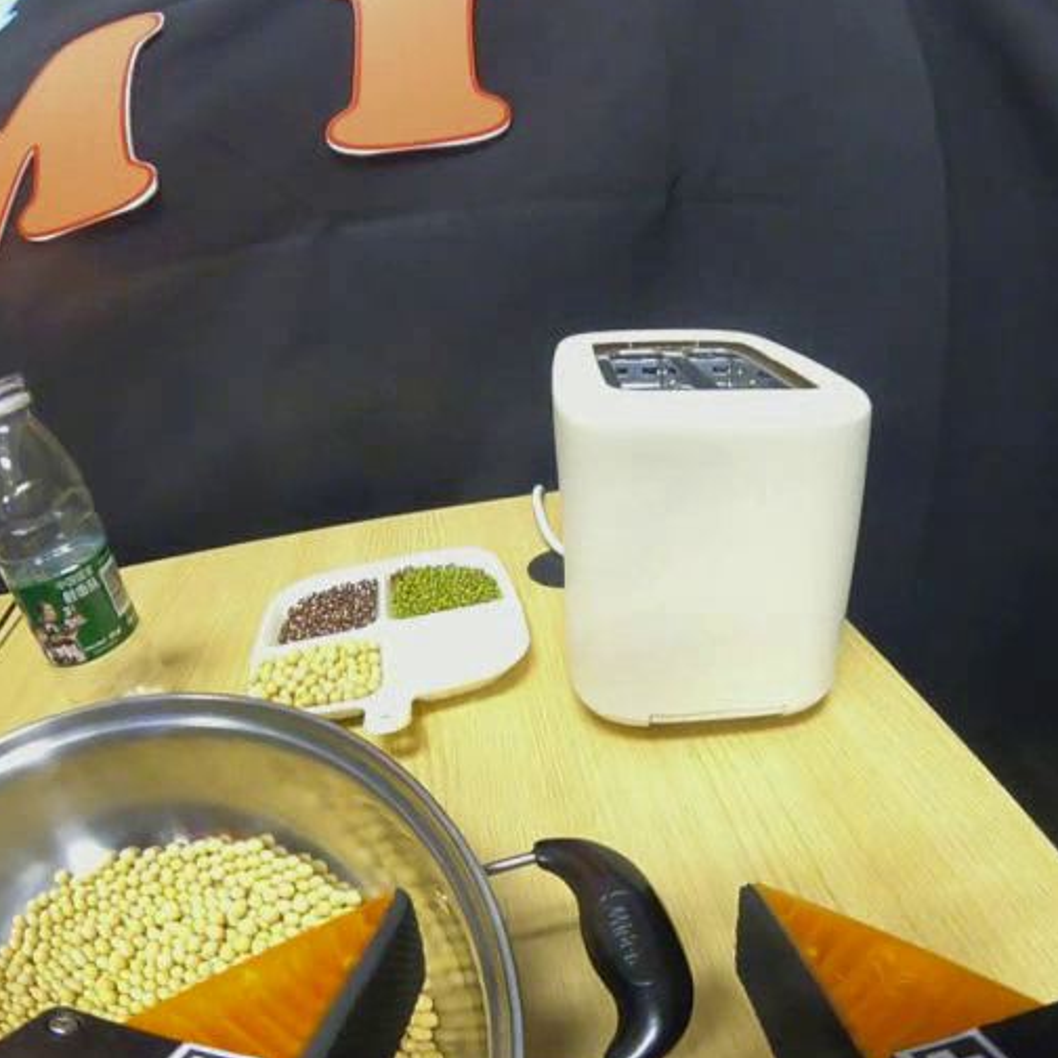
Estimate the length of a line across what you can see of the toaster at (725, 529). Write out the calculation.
Physical span: about 11.4 cm
Edges: (561, 529), (859, 529)
Span in pixels = 859 - 561 = 298 px
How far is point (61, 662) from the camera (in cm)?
27.3
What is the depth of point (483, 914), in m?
0.14
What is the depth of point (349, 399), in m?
0.56
